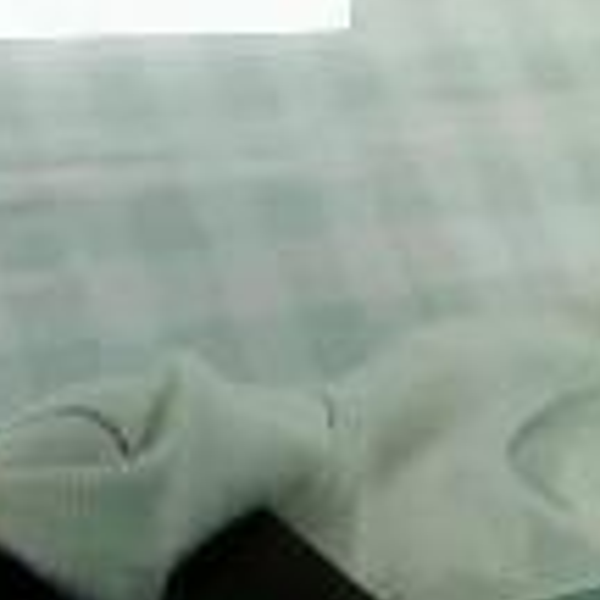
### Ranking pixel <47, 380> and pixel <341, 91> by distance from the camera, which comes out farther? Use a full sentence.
Seen from the camera, of pixel <47, 380> and pixel <341, 91> the further one is pixel <341, 91>.

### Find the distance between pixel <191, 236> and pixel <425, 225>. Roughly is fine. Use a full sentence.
The 3D distance between pixel <191, 236> and pixel <425, 225> comes to 15 centimetres.

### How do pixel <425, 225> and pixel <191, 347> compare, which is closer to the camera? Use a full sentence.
The nearer to the camera, of pixel <425, 225> and pixel <191, 347>, is pixel <191, 347>.

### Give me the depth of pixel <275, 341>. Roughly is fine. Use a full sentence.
In camera coordinates, pixel <275, 341> has a depth of 68 centimetres.

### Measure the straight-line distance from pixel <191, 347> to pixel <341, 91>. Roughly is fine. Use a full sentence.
The segment joining pixel <191, 347> and pixel <341, 91> has a length of 21 centimetres.

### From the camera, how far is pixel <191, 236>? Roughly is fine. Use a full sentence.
Pixel <191, 236> sits 68 centimetres from the camera.

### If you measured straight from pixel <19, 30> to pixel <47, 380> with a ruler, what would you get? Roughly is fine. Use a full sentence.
The distance of pixel <19, 30> from pixel <47, 380> is about 20 centimetres.

